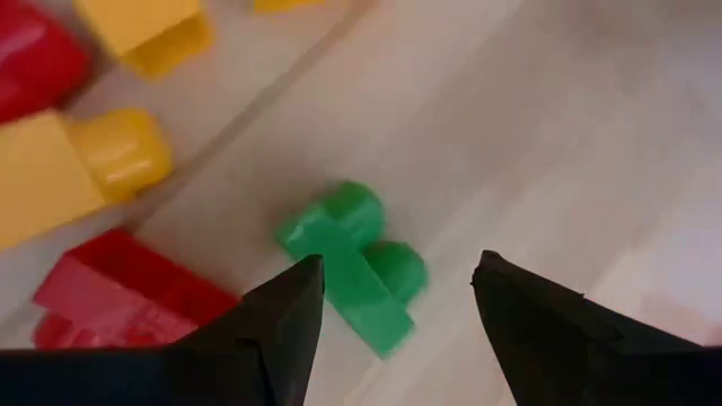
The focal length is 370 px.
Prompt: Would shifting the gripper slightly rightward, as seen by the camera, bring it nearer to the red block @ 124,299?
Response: no

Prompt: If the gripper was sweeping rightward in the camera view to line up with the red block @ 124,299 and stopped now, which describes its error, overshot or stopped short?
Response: overshot

